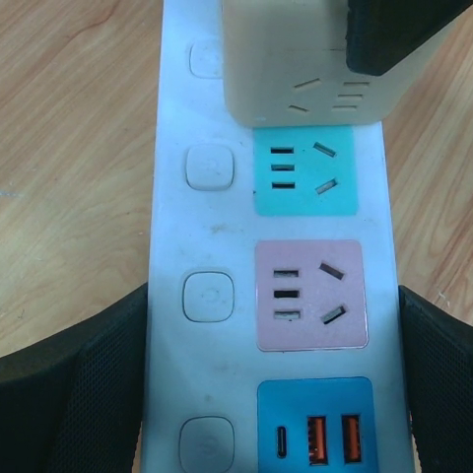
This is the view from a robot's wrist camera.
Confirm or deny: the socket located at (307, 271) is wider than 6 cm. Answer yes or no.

No.

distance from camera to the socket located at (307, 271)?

13 cm.

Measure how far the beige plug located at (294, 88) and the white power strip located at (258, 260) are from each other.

5 cm.

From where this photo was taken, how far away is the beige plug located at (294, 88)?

12 cm.

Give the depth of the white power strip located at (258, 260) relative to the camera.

13 cm.

